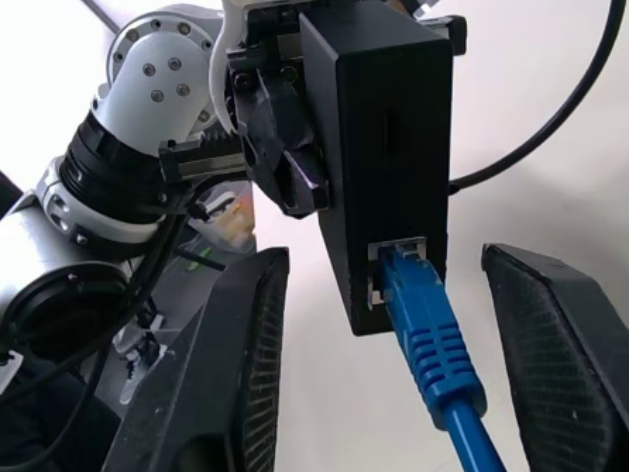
### Give the depth of the surface at (129,266) relative to the camera. Give it in centimetres. Format: JSON
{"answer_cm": 29.7}

### Give the depth of the surface at (195,23) relative to the camera. Give it in centimetres. Format: JSON
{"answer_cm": 23.4}

### Give the depth of the surface at (110,175) relative to the camera. Give it in centimetres. Format: JSON
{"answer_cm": 25.9}

### Give the depth of the surface at (426,259) relative to the camera. Give it in centimetres. Format: JSON
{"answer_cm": 10.3}

### Give the depth of the surface at (411,288) relative to the camera. Give it in centimetres. Format: JSON
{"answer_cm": 9.6}

### Give the depth of the surface at (81,217) relative to the camera. Give it in centimetres. Format: JSON
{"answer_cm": 26.7}

